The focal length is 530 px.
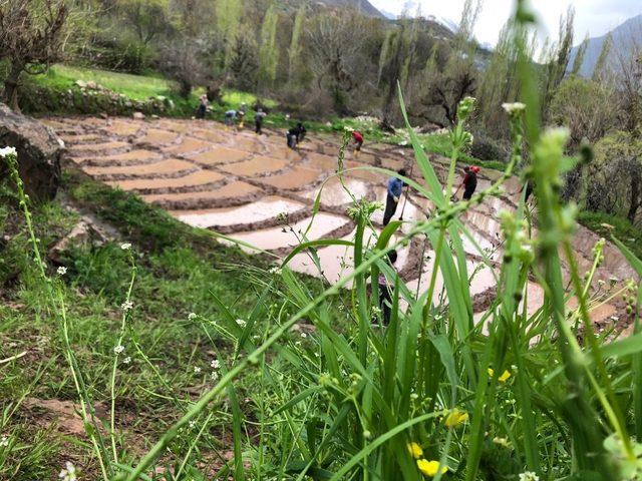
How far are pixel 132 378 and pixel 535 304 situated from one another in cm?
608

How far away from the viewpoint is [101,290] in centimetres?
409

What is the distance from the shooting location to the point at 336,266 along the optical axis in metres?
7.98

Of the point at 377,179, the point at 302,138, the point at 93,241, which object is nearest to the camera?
the point at 93,241

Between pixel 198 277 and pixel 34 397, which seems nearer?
pixel 34 397

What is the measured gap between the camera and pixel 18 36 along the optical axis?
977 centimetres

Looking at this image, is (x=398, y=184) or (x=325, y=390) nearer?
(x=325, y=390)

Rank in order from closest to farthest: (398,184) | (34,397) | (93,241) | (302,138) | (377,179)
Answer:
(34,397)
(93,241)
(398,184)
(377,179)
(302,138)

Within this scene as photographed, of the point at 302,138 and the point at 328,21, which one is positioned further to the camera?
the point at 328,21

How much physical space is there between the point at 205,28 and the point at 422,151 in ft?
129

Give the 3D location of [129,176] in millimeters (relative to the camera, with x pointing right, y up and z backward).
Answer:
(-3872, 1291, -10680)

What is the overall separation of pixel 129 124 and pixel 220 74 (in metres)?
13.2

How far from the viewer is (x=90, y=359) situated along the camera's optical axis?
9.42 ft

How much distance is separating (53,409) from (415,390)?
177 centimetres

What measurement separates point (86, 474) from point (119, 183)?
359 inches

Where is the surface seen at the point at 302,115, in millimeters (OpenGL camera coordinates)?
(-936, 6297, -26578)

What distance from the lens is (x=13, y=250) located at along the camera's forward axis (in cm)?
398

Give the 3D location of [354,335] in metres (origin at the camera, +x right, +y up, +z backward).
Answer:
(0.09, -0.26, -1.45)

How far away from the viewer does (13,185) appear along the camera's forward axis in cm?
573

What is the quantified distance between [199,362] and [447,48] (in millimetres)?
41401

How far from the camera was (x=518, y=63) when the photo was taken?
355 millimetres

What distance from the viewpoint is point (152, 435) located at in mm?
2312

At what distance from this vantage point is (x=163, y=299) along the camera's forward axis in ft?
14.7
